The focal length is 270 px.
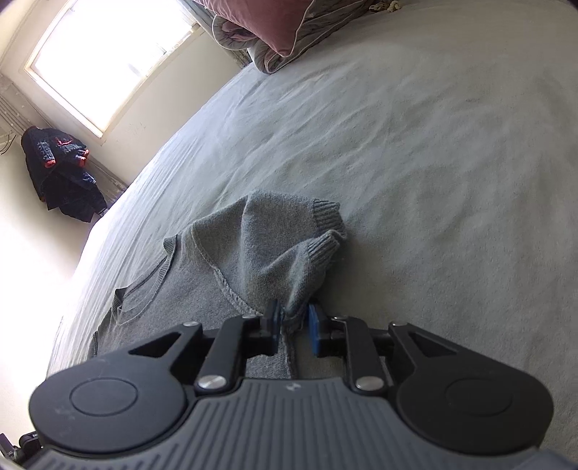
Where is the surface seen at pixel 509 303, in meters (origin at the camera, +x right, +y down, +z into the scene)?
(0.105, 0.031, 0.096)

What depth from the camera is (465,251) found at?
126 millimetres

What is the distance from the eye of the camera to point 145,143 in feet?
6.973

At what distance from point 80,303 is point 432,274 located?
104.3 cm

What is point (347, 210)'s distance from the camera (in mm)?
199

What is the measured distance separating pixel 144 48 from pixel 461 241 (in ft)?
8.894

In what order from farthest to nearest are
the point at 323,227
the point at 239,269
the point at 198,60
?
the point at 198,60 > the point at 239,269 > the point at 323,227

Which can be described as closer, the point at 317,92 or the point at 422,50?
the point at 422,50

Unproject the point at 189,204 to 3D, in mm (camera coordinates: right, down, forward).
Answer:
(-173, -60, 432)

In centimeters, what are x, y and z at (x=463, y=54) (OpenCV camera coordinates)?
(19.5, -20.9, 20.2)

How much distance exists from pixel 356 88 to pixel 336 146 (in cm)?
11.5

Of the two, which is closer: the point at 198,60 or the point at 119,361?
the point at 119,361

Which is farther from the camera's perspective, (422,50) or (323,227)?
(422,50)

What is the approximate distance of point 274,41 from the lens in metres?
0.494

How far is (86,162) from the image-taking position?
75.87 inches

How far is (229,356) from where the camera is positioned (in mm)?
68

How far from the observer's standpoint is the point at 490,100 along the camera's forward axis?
158 millimetres

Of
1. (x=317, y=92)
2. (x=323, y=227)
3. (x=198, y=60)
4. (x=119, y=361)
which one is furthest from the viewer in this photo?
(x=198, y=60)

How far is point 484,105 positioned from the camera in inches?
6.34

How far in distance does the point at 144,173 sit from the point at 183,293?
1.158 metres

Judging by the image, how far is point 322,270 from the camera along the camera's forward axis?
0.155 meters

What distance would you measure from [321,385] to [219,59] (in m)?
2.438

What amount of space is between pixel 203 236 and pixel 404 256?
0.676ft
